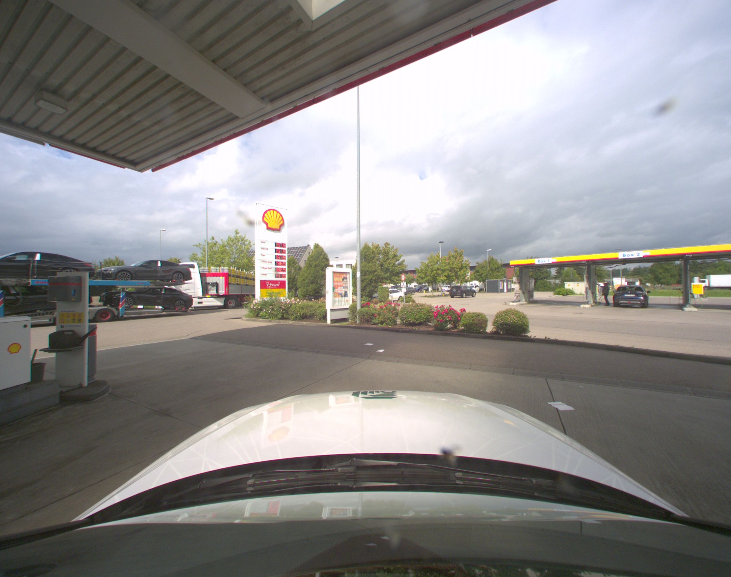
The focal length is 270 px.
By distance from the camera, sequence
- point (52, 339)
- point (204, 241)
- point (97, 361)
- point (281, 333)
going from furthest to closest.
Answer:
point (204, 241), point (281, 333), point (97, 361), point (52, 339)

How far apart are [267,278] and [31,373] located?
14.2 m

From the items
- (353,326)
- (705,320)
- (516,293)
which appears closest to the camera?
(353,326)

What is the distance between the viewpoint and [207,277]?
22968mm

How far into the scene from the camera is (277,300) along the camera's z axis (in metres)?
14.5

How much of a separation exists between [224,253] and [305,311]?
55.0 m

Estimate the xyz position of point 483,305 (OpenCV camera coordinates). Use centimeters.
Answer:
(928, 152, 2241)

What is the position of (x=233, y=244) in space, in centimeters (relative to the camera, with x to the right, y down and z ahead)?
(-3052, -924, 6080)

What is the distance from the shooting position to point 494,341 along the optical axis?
789 centimetres

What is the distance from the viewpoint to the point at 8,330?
3243mm

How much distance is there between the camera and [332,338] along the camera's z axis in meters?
8.87

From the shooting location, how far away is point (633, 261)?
71.6ft

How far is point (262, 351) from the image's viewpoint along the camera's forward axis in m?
7.38

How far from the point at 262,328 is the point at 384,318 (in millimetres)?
5233

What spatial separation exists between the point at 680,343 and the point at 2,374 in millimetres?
14107

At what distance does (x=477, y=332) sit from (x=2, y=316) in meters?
9.71

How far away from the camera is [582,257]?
19.5m

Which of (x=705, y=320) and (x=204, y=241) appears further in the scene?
(x=204, y=241)

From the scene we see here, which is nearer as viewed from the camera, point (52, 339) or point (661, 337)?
point (52, 339)

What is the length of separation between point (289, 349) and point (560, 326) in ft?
35.9

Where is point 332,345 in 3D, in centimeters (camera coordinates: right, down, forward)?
(-108, 164, 773)

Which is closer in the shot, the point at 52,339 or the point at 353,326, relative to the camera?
the point at 52,339

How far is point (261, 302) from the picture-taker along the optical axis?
14948 millimetres
